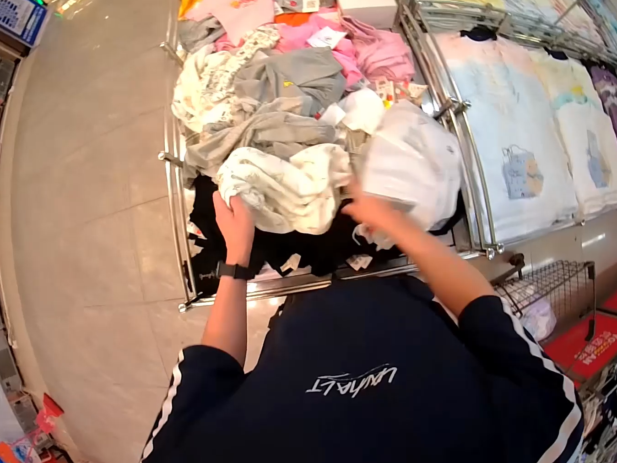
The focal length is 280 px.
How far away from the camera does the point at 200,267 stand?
0.701m

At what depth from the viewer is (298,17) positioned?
27.13 inches

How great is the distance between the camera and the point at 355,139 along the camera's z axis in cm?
65.2

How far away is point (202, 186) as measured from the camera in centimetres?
71.7

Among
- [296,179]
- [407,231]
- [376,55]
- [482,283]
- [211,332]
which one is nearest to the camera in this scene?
[482,283]

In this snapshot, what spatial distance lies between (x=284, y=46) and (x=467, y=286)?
26.87 inches

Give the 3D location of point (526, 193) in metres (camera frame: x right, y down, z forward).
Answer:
(0.682, -0.115, 0.674)

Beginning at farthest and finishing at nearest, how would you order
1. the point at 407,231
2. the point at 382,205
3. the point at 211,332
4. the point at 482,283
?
the point at 382,205, the point at 407,231, the point at 211,332, the point at 482,283

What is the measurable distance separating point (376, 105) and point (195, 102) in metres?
0.469

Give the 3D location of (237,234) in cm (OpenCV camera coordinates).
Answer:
(-12.2, 0.5, 47.8)

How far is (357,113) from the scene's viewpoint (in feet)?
2.136

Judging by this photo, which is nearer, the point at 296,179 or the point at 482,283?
the point at 482,283

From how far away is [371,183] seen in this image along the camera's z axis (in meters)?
0.419

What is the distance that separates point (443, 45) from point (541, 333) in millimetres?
1212

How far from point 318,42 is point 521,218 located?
0.781m

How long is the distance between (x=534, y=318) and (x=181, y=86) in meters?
1.596

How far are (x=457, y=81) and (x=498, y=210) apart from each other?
0.411 metres

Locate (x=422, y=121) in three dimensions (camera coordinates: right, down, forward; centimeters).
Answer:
(23.6, -22.5, 51.4)

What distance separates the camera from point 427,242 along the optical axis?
431 millimetres

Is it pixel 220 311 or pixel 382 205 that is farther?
pixel 382 205

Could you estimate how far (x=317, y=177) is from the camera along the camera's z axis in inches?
23.37

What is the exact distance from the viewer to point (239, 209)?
48.4cm

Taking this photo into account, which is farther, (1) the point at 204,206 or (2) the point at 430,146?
(1) the point at 204,206
